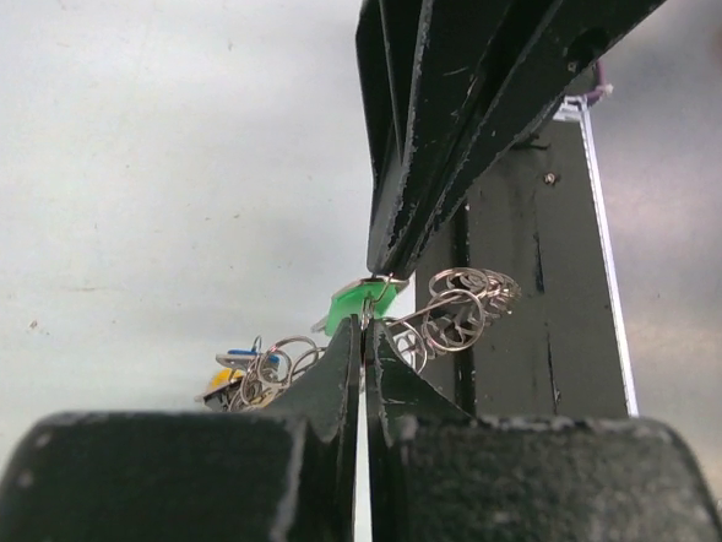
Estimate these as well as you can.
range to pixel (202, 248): 13.5 in
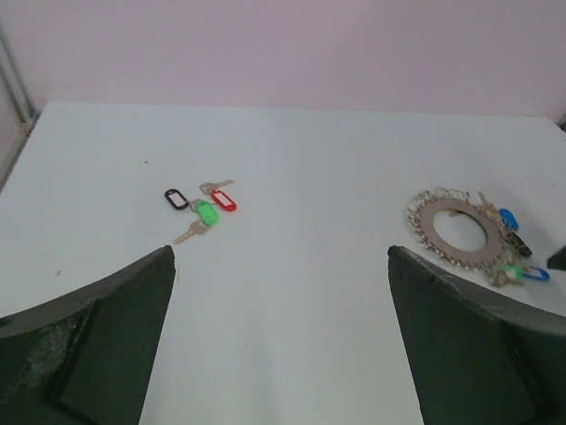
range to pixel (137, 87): 25.8 in
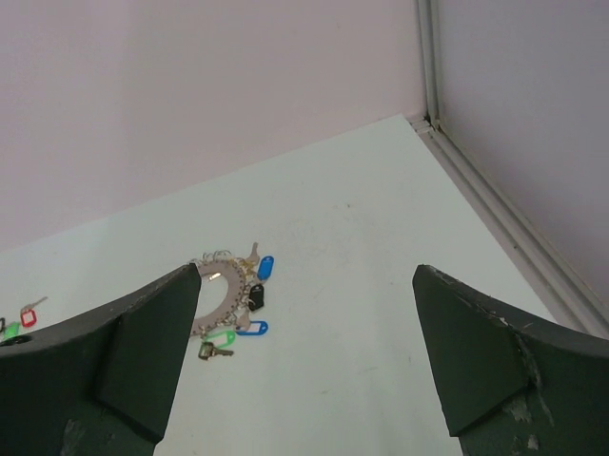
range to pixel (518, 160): 20.0 in
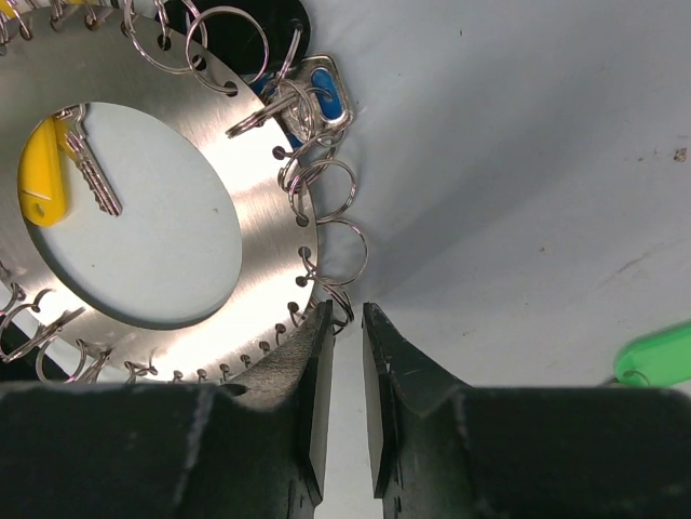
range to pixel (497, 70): 4.8 in
